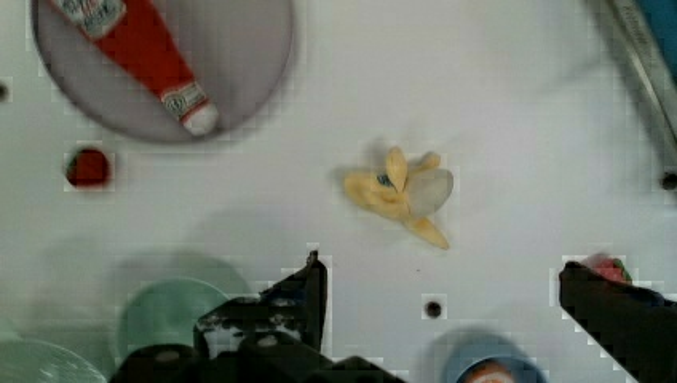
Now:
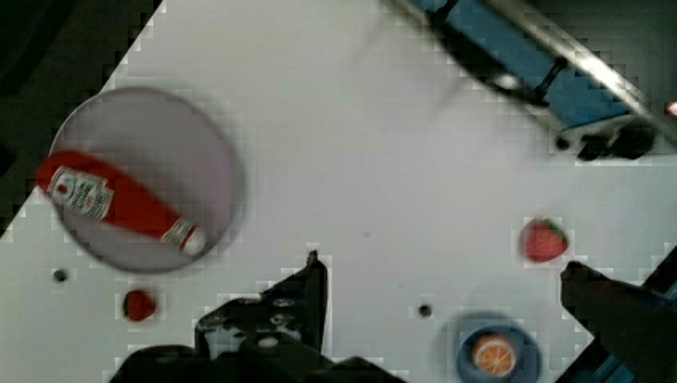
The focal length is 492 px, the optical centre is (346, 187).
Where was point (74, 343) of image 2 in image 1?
out of view
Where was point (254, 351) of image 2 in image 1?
on the gripper
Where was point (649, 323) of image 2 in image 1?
on the gripper
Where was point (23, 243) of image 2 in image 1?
out of view
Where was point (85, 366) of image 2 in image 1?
out of view
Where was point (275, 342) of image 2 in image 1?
on the gripper
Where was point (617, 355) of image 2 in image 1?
on the gripper
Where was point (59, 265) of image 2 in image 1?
out of view
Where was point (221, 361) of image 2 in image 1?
on the gripper
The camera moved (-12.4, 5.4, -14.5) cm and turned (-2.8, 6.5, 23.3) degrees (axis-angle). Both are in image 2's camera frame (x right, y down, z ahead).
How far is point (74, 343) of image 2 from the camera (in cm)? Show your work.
Same point in image 1: out of view, so can't triangulate
Estimated depth ≈ 61.6 cm
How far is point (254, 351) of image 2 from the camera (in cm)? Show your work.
Same point in image 1: it moves with the camera, so can't triangulate
Estimated depth ≈ 9.8 cm
